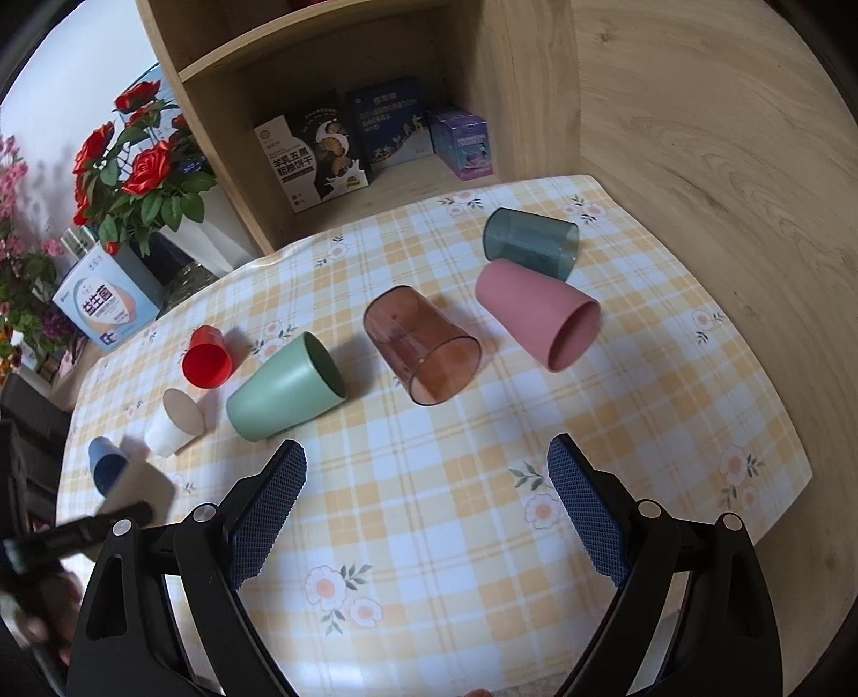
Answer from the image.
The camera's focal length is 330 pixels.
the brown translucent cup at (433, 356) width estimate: 60 millimeters
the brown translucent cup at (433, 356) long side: 107 millimeters
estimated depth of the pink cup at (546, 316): 239 millimeters
